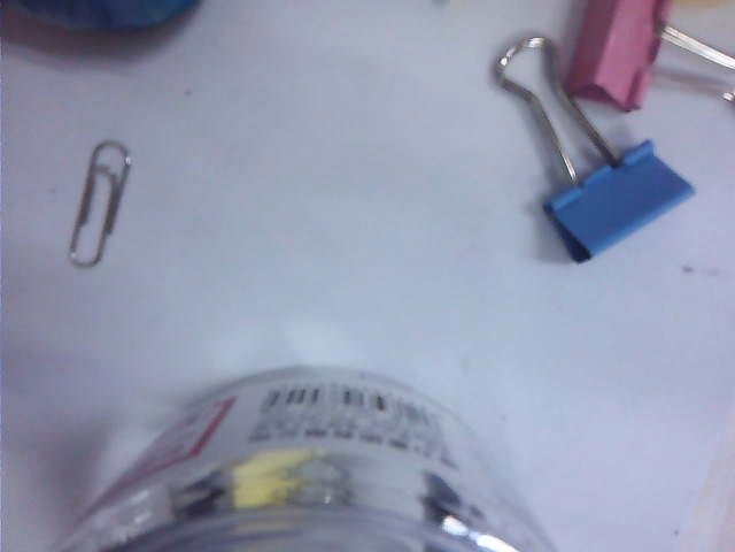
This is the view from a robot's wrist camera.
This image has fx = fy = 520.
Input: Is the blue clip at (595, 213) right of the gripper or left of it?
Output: right
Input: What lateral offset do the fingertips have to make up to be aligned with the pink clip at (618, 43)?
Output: right: 5.8 centimeters
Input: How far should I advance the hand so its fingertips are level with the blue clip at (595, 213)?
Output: 4.0 centimeters
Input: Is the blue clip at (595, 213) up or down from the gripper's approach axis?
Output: up
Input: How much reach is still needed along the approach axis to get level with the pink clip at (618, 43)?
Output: 5.2 centimeters
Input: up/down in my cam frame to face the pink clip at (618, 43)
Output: up
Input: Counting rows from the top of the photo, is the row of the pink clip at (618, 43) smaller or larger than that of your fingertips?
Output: smaller
